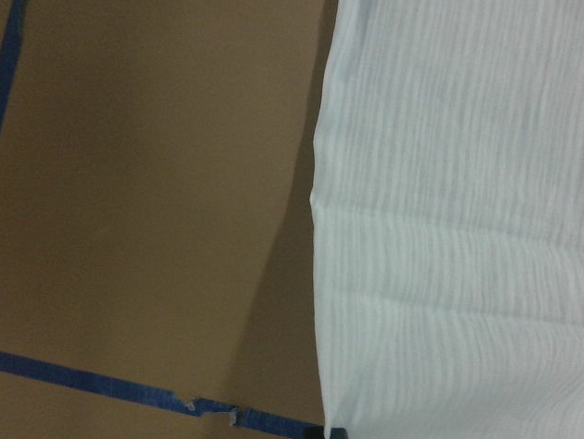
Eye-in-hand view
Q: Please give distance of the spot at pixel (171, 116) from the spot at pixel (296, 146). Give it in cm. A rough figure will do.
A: The distance is about 6 cm.
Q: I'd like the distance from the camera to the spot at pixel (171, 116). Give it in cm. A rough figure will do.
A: Looks like 22 cm.
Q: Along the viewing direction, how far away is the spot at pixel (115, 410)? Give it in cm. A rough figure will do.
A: I'd estimate 22 cm.
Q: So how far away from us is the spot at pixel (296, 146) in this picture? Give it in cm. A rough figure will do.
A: The spot at pixel (296, 146) sits about 22 cm away.
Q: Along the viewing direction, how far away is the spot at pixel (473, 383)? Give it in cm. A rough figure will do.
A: The spot at pixel (473, 383) sits about 21 cm away.
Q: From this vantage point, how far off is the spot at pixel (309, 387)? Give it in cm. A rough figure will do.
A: It's 22 cm away.
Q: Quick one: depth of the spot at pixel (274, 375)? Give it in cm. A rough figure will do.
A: Approximately 22 cm.
